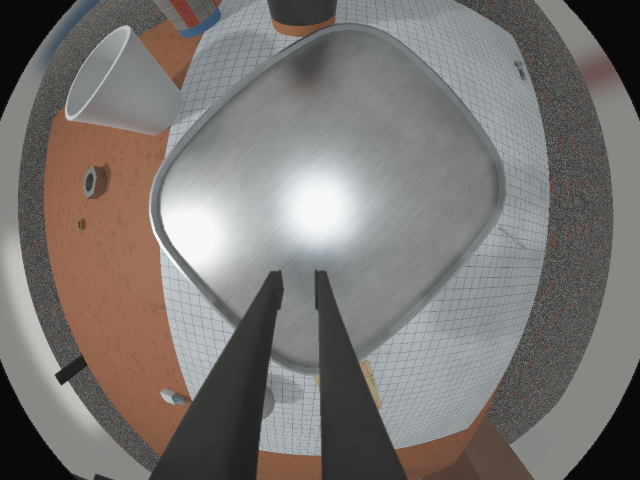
Estimate the camera's range to the nut near (98, 182).
1. 2.6 inches
2. 5.1 inches
3. 10.1 inches
4. 20.0 inches
Answer:
2.
i need the depth for the plug near (172, 397)
1. 1.8 inches
2. 4.2 inches
3. 2.8 inches
4. 6.5 inches
Answer:
4.
Could you check if the point at (398, 266) is closer to the camera than 3 inches?
1. No
2. Yes
Answer:
1.
